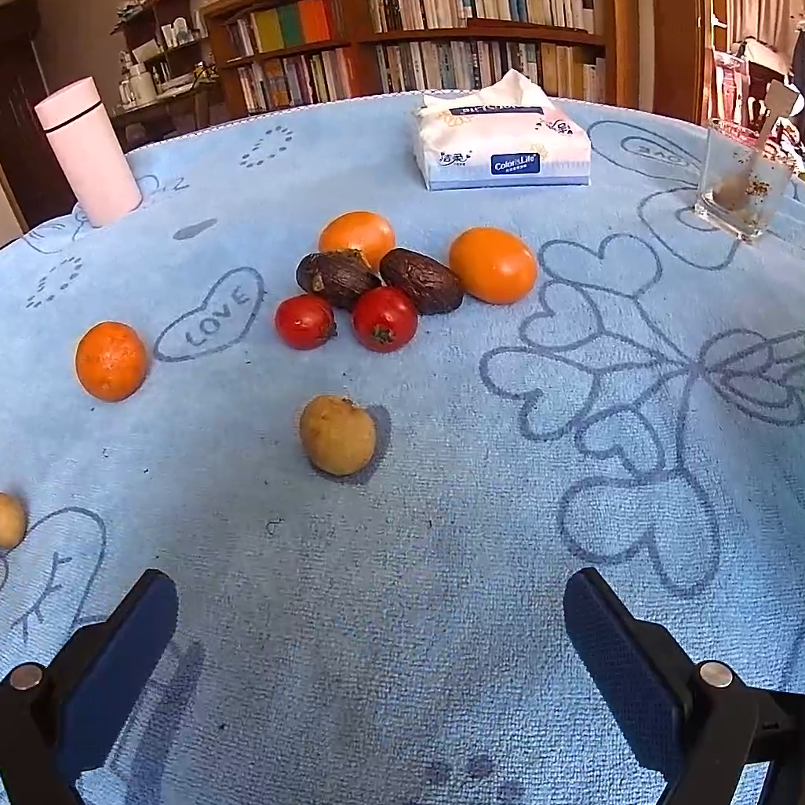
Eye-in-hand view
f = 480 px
Could a parallel gripper set to 0.5 inches close around the small yellow-brown fruit near (338, 433)?
[A] No
[B] Yes
-> [A] No
Measure the straight-line distance from the tissue pack near (504, 136) to the small yellow-brown fruit near (338, 433).
[A] 4.3 inches
[B] 6.6 inches
[C] 10.2 inches
-> [C] 10.2 inches
How far into the scene is the tissue pack near (504, 136), counting from the camera?
[A] 71.2 inches
[B] 20.3 inches
[C] 10.9 inches
[D] 38.0 inches
-> [C] 10.9 inches
the pink bottle near (77, 125) vs the small yellow-brown fruit near (338, 433), which is further away
[A] the small yellow-brown fruit
[B] the pink bottle
-> [B] the pink bottle
